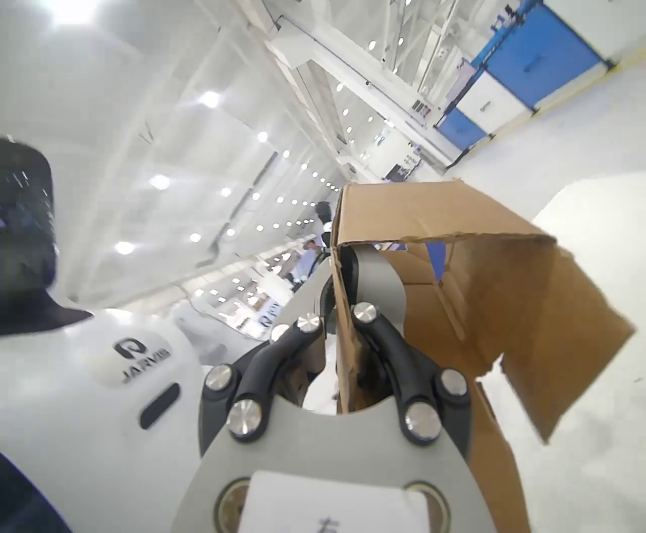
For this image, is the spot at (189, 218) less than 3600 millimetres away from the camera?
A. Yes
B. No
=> B
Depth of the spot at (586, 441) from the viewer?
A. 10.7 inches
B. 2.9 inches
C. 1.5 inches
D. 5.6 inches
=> A
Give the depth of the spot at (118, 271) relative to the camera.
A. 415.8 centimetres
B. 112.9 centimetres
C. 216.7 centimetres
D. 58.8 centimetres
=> A
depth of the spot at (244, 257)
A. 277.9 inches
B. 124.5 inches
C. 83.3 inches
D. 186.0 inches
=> A
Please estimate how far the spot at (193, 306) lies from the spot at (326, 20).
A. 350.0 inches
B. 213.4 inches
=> B
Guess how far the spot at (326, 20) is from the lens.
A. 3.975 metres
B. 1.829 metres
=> A
